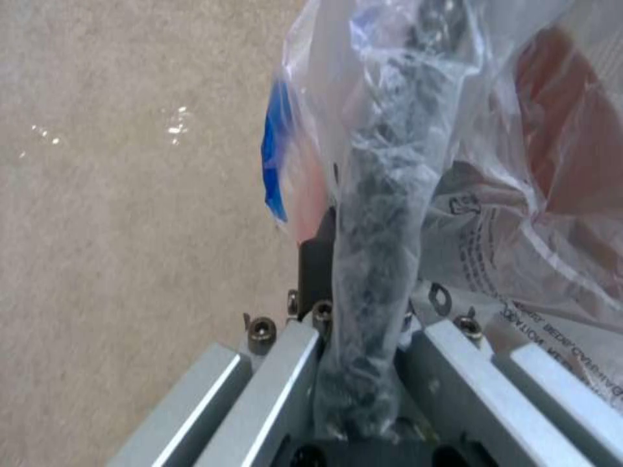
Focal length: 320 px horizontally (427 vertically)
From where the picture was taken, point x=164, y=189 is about 0.427m away.
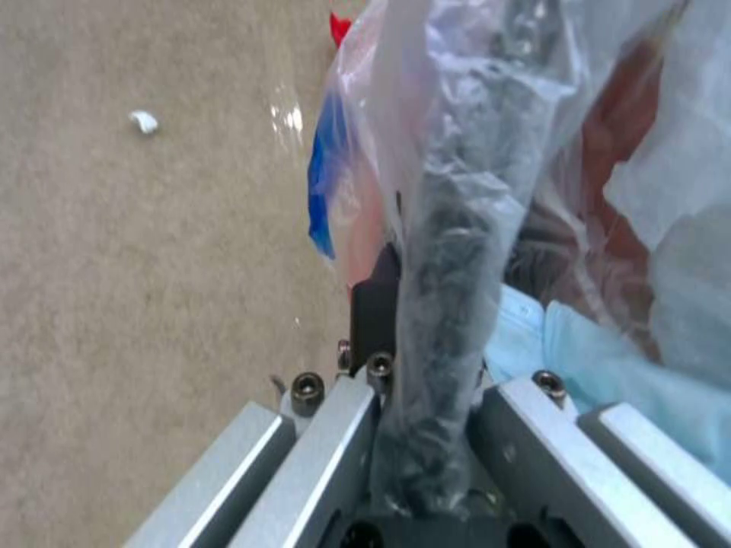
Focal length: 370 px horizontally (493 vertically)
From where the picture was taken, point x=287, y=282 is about 0.498m away.
